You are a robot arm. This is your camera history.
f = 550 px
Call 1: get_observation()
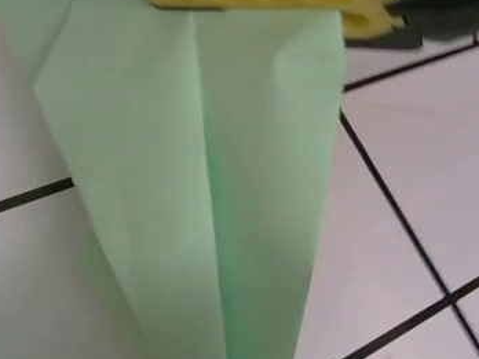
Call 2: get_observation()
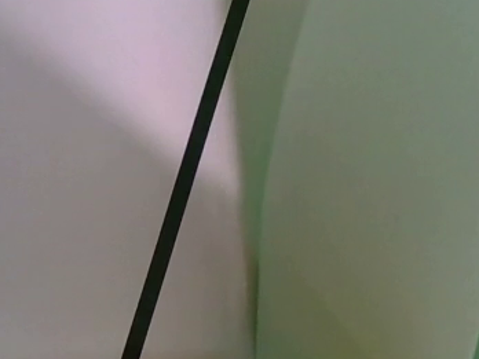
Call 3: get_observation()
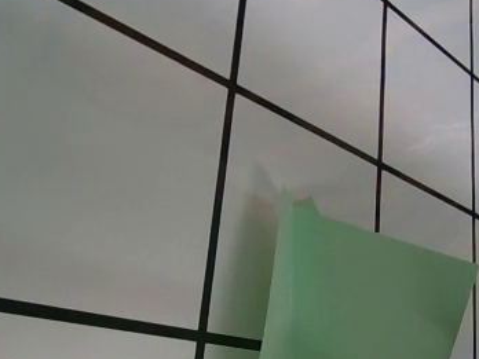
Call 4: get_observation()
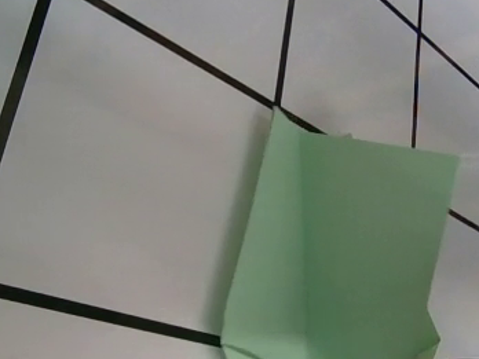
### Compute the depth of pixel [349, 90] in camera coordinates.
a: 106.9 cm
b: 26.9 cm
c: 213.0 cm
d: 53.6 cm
b

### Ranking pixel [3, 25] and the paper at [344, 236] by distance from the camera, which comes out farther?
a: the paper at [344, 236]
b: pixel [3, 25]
a

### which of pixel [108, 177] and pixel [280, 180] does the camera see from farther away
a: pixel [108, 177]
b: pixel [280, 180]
b

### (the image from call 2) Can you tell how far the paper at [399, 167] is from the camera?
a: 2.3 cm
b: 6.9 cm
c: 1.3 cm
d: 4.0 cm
b

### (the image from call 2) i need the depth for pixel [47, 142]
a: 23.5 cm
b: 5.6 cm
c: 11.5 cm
b

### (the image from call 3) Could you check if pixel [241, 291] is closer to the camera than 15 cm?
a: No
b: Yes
a

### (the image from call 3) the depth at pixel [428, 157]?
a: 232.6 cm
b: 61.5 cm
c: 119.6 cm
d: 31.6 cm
d

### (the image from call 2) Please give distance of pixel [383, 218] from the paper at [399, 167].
0.7 cm

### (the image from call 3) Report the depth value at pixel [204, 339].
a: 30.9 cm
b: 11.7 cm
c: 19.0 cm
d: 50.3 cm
c

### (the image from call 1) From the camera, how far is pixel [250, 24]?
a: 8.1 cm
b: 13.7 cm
b

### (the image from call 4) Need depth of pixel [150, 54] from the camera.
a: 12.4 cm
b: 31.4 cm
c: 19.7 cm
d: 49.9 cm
c

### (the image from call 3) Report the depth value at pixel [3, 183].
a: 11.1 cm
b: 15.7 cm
b

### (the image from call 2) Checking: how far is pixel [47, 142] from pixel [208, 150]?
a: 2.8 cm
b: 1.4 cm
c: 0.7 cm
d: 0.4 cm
a

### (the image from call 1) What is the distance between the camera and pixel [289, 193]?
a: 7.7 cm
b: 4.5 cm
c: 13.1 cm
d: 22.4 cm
c

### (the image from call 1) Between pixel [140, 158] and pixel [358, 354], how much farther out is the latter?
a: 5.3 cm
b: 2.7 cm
a

